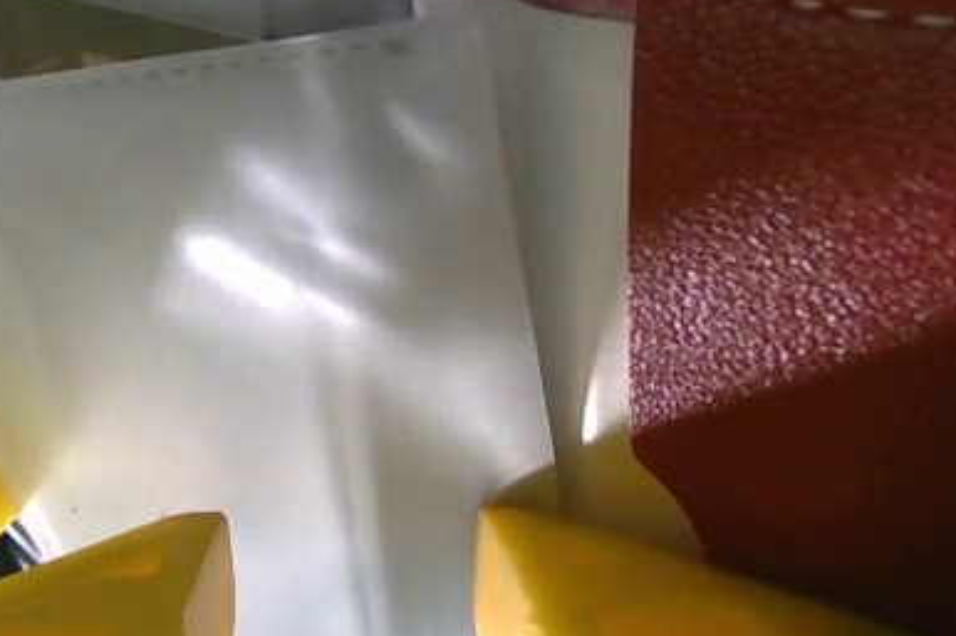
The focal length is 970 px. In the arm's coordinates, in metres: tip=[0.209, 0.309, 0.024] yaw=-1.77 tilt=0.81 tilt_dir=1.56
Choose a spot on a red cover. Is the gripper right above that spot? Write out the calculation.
Red cover: at (880, 162)
Spot straight below the gripper: (388, 529)
Offset right in the picture ≈ 0.030 m
Offset up in the picture ≈ 0.053 m
Picture right, in the arm's axes = (cos(yaw), sin(yaw)) = (cos(-1.77), sin(-1.77)) = (-0.198, -0.980)
Picture up, in the arm's axes = (-sin(yaw), cos(yaw)) = (0.980, -0.198)
Move = offset right · picture right + offset up · picture up = 0.030 · (-0.198, -0.980) + 0.053 · (0.980, -0.198) = (0.046, -0.040) m
Goal = tip + move = (0.209, 0.309) + (0.046, -0.040) = (0.255, 0.269) m
Length of the move = √(0.046² + (-0.040)²) = 0.061 m
Lined up (within 0.02 m)? 0.061 ≥ 0.02, so no
